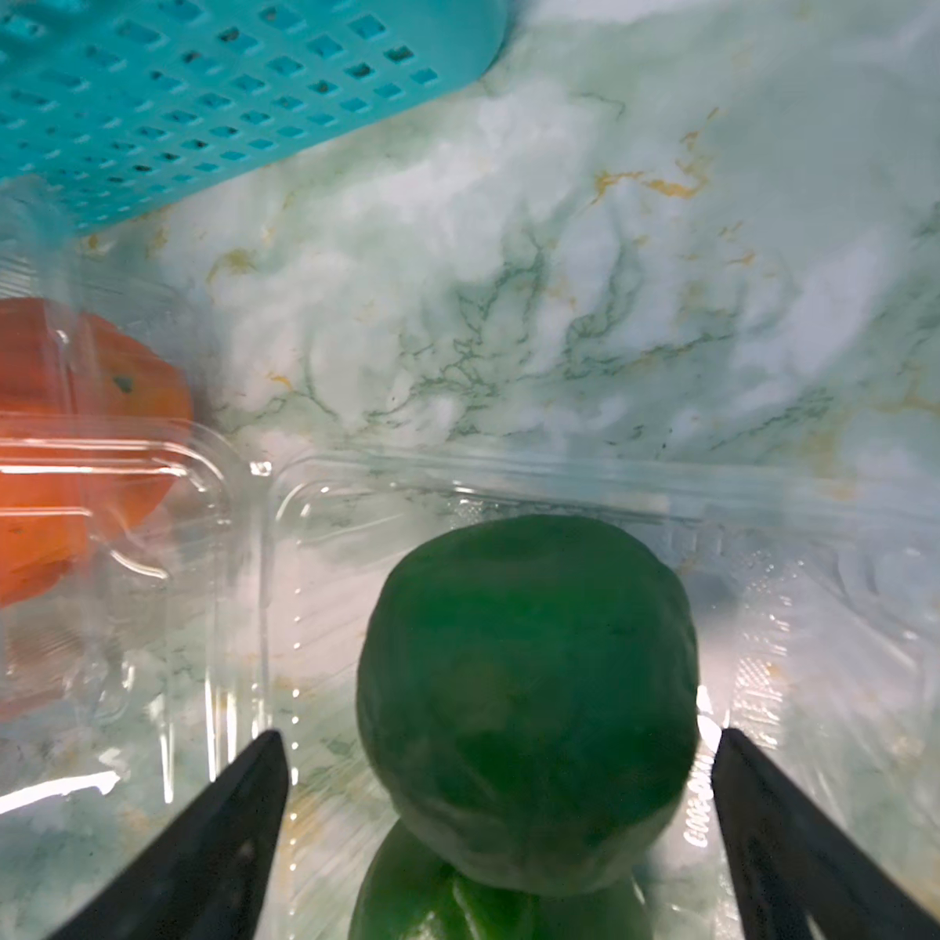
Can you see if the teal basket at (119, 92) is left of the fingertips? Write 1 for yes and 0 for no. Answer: 1
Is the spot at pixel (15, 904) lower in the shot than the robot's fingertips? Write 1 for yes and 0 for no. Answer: 1.
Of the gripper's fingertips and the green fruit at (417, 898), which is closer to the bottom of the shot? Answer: The green fruit at (417, 898) is closer to the bottom edge than the gripper's fingertips.
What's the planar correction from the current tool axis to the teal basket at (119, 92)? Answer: You'd move 8.6 cm left and 10.5 cm up.
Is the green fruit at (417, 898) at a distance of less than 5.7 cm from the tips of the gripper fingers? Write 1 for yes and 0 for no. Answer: 1
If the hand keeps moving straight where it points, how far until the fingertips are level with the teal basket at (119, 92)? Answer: I'd say 8.1 cm.
